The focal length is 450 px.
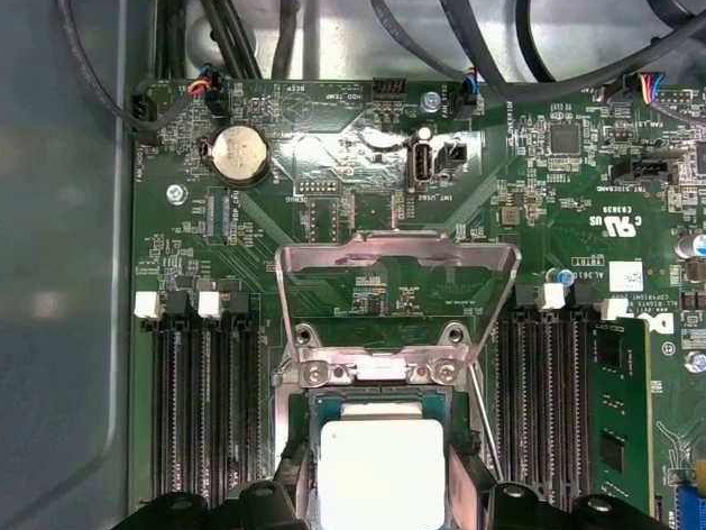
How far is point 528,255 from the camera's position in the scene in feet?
0.550

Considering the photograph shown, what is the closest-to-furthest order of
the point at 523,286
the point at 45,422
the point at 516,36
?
the point at 45,422 < the point at 523,286 < the point at 516,36

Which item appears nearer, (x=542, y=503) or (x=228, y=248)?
(x=542, y=503)

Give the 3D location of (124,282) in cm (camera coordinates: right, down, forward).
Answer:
(-8.2, 0.6, 15.8)

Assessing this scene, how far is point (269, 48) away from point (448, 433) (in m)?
0.166

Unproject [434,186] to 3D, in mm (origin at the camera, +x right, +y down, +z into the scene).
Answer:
(31, -29, 168)

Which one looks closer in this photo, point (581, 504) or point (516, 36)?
point (581, 504)

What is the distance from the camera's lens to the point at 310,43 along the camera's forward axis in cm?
18.4

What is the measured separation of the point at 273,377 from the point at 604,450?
11.8 centimetres

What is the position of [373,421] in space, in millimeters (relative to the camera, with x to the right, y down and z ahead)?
(7, 50, 142)

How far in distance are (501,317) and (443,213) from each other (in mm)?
44

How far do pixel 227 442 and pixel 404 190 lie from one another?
112 mm

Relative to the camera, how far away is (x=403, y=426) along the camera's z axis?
0.140 meters

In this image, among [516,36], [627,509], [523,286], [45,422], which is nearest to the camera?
[627,509]

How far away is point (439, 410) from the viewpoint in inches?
6.04

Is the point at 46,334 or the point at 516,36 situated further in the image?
the point at 516,36

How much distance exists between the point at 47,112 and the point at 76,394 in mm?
82

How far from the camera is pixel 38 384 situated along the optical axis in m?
0.116

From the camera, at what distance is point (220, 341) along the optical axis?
158 millimetres

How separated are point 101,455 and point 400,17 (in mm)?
200

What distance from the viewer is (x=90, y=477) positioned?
13.8 centimetres

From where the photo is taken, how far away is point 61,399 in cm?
12.5

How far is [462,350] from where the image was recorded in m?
0.161
